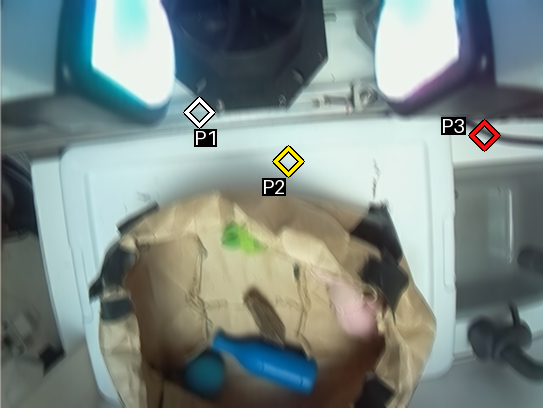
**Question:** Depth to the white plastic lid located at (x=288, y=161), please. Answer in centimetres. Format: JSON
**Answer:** {"result_cm": 28.8}

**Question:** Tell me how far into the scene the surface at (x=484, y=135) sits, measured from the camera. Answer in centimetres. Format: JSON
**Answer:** {"result_cm": 29.3}

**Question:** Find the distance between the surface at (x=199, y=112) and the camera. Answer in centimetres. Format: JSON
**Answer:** {"result_cm": 28.0}

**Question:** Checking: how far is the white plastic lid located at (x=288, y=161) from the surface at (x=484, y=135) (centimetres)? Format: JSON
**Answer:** {"result_cm": 21.7}

